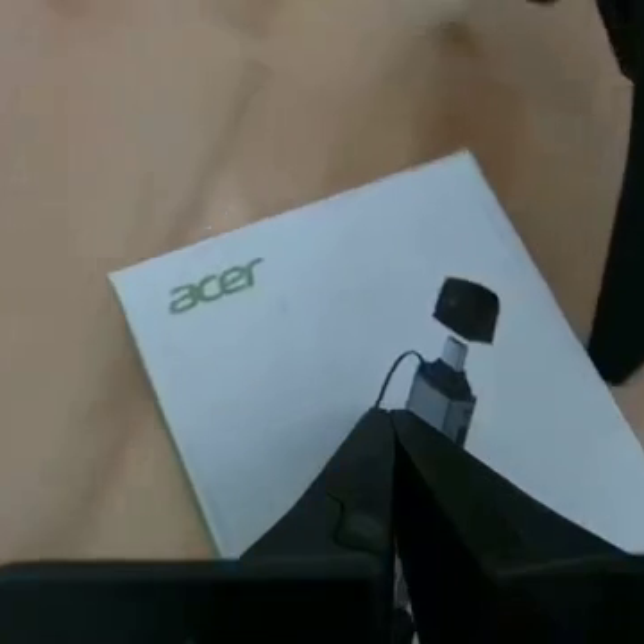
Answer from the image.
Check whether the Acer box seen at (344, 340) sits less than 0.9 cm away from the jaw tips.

no

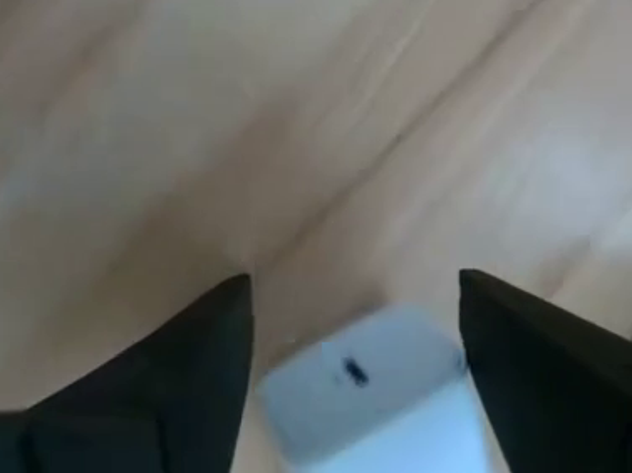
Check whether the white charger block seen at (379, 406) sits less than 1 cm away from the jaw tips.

no

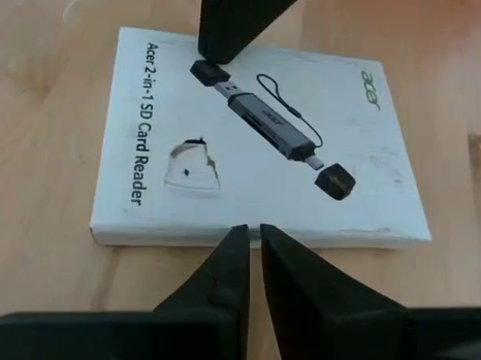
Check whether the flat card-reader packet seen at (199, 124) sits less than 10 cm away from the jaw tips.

yes

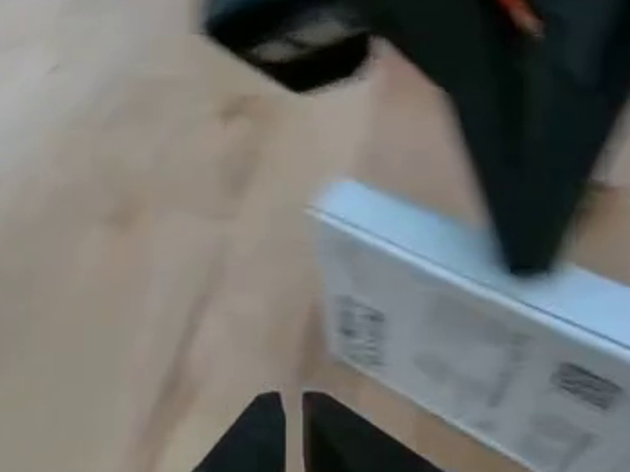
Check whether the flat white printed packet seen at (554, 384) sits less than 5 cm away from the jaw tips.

no

